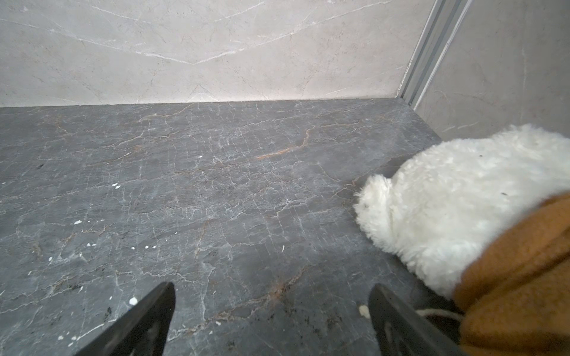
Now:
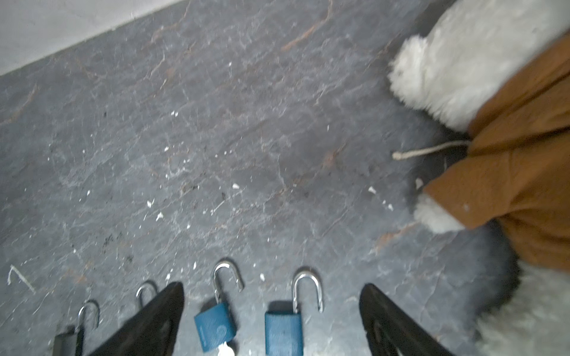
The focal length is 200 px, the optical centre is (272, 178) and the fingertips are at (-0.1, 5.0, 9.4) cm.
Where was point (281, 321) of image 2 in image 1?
out of view
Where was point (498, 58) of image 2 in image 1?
[472, 214]
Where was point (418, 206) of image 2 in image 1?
out of view
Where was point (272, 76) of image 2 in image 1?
[238, 177]
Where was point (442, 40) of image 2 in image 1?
[406, 183]
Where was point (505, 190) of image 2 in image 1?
out of view
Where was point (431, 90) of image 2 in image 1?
[401, 233]
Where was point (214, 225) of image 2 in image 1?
out of view
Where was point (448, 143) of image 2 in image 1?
[431, 311]
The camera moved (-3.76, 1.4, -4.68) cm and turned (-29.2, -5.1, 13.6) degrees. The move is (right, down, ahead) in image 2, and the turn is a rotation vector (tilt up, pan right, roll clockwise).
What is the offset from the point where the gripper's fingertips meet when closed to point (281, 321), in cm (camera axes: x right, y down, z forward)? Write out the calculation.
Same point in image 1: out of view, so can't triangulate
Estimated depth: about 20.2 cm
Right of the camera: about 0.9 cm
Down from the camera: about 13.6 cm
Offset = (right, down, depth) - fingertips = (0.9, 13.6, 20.2) - (-0.1, 5.0, 9.4) = (1.0, 8.6, 10.8) cm
Would the fingertips close on that exact spot? no
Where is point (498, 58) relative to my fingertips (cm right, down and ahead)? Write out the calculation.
Same point in image 1: (472, 214)
Lens distortion: small
Corrected for the turn = (472, 214) rotated by (29.2, 5.1, -13.6) degrees = (528, 44)
Parallax in x = 528 - 498 = 30 px
Pixels from centre = 528 - 272 = 256 px
Depth = (focal length * move right - pixels from centre * move ahead) / parallax = (200 * (-3.76) - 256 * (-4.68)) / 30 = (-752 - (-1198.08)) / 30 = 446.08 / 30 = 14.9 cm
Right of the camera: about 16.9 cm
Down from the camera: about -8.4 cm
Offset = (right, down, depth) - fingertips = (16.9, -8.4, 14.9) - (-0.1, 5.0, 9.4) = (17.0, -13.4, 5.5) cm
Would the fingertips close on that exact spot? no
